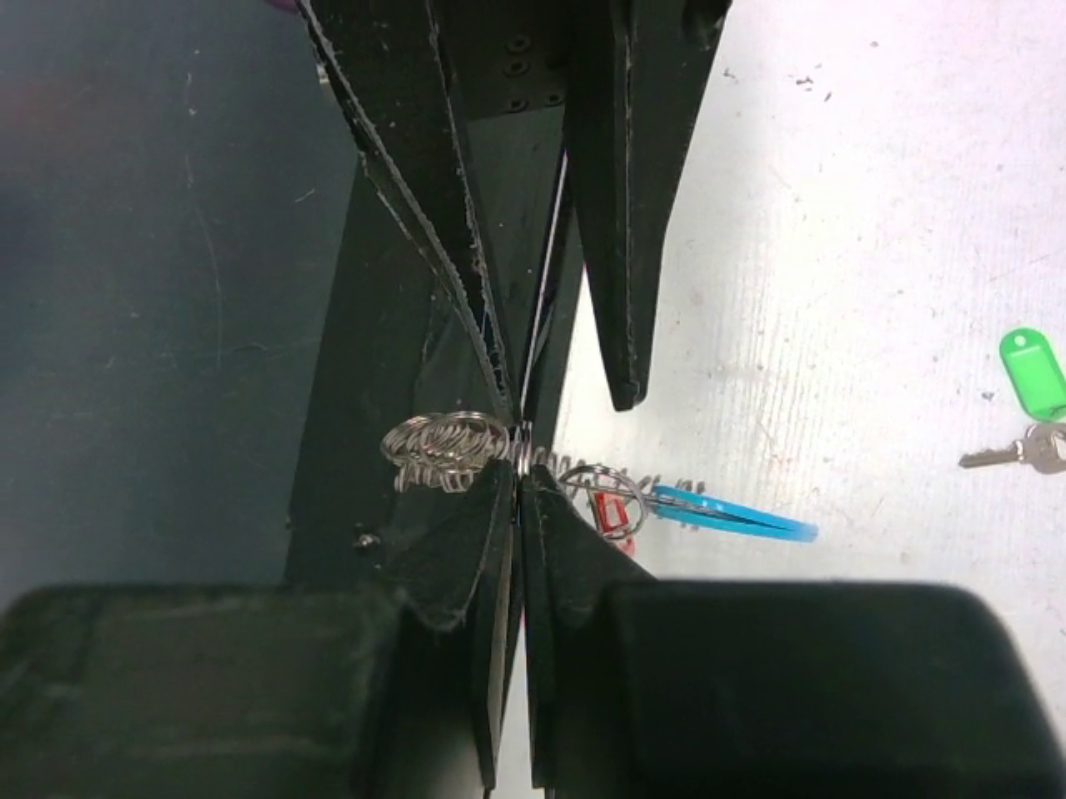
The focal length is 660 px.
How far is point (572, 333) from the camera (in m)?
0.39
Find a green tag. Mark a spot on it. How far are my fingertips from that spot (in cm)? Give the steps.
Where the fingertips would meet: at (516, 480), depth ~ 14.9 cm
Green tag: at (1026, 353), depth ~ 33.3 cm
Forward = object depth - fingertip depth = 33.3 - 14.9 = 18.4 cm
Right of the fingertips ~ 25.8 cm
Down from the fingertips ~ -4.1 cm
Distance = sqrt(forward**2 + right**2 + down**2) = sqrt(18.4**2 + 25.8**2 + (-4.1)**2) = 32.0 cm
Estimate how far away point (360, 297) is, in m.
0.41
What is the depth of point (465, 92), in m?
0.15
